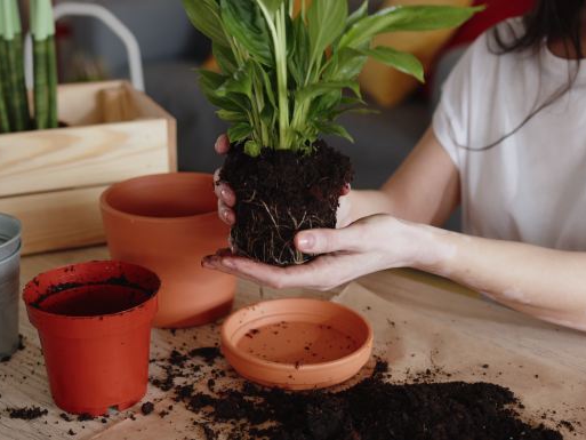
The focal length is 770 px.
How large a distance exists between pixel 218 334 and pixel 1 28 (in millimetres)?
637

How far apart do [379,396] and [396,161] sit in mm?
1868

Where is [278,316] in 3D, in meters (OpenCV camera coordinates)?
(-0.02, 0.13, 1.01)

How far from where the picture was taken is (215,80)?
3.10 feet

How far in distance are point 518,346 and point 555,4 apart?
0.64 metres

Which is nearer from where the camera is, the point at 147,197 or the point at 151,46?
the point at 147,197

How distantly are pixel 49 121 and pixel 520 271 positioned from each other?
80 cm

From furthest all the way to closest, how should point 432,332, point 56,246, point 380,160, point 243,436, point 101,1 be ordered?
point 101,1 → point 380,160 → point 56,246 → point 432,332 → point 243,436

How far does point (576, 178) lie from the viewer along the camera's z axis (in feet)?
4.32

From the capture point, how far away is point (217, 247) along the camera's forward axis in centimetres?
103

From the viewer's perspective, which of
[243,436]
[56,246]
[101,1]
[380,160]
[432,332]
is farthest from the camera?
[101,1]

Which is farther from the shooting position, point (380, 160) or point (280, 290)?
point (380, 160)

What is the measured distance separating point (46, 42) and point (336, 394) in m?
0.78

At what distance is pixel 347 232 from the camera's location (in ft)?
2.90

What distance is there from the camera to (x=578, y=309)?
105 centimetres

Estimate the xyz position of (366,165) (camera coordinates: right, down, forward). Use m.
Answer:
(0.25, -0.19, 2.68)

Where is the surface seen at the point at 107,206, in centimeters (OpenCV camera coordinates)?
(-25, -2, 103)

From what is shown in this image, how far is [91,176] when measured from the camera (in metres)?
1.27

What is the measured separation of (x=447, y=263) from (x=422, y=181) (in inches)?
17.7

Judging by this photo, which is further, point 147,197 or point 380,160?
point 380,160

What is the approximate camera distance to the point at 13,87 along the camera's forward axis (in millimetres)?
1288

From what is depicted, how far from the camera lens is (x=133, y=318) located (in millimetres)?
816

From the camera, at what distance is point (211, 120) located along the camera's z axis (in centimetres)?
302
